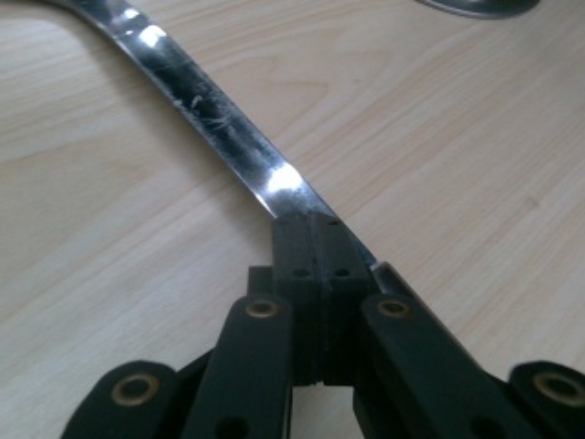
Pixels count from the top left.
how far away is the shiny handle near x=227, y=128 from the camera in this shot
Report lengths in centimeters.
Roughly 12.0 centimeters from the viewpoint.
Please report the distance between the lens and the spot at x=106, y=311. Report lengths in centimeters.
About 10.4 centimeters.
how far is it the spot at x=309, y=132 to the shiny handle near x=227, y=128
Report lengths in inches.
The distance is about 1.6 inches.
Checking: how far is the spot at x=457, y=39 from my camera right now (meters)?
It's roughly 0.201 meters from the lens.
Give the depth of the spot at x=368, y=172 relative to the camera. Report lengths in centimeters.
Roughly 14.9 centimeters.
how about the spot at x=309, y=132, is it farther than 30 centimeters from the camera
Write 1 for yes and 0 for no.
0
